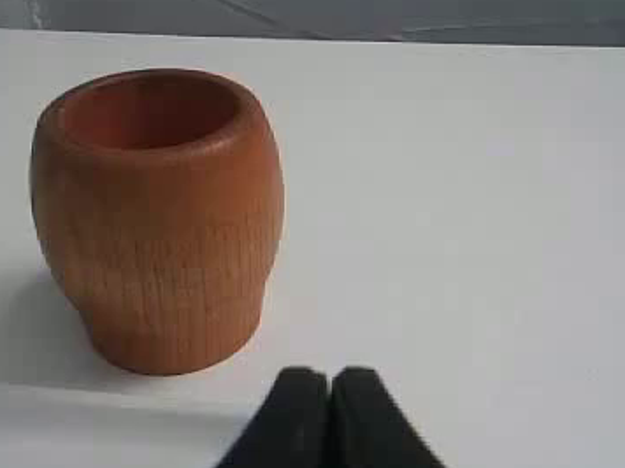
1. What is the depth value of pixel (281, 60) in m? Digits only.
0.672
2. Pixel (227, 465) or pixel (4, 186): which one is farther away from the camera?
pixel (4, 186)
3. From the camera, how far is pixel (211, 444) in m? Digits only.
0.349
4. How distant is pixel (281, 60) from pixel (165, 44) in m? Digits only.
0.099
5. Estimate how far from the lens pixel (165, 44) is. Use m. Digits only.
0.698
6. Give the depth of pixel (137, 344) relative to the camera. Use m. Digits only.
0.369
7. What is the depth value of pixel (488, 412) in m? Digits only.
0.367
